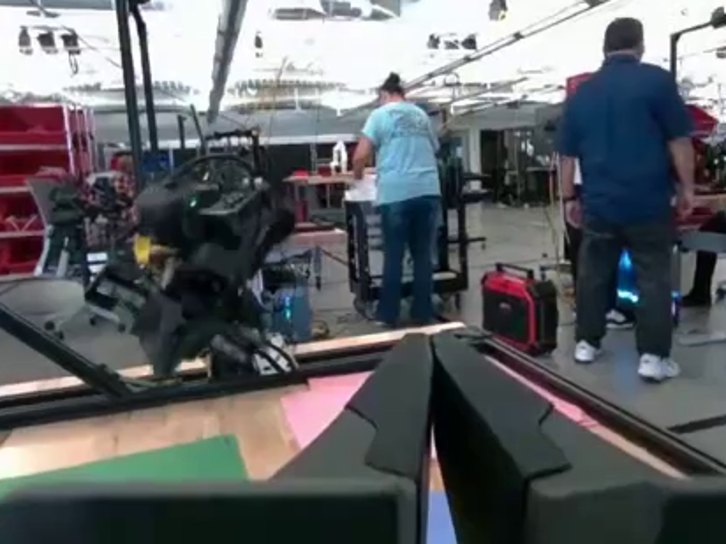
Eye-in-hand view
Q: Which one is closer up, the spot at pixel x=707, y=388 or the spot at pixel x=344, y=455?
A: the spot at pixel x=344, y=455
Q: Is the spot at pixel x=85, y=125 more distant from the camera than 8.1 m?
A: no
Q: Camera distance of the spot at pixel x=212, y=245? A rough figure will do.
A: 0.6 m
Q: distance from camera to the spot at pixel x=559, y=282? A rough figure will do.
A: 3.4 m
Q: Need the farther of the spot at pixel x=522, y=129 and the spot at pixel x=305, y=536 from the camera.
A: the spot at pixel x=522, y=129
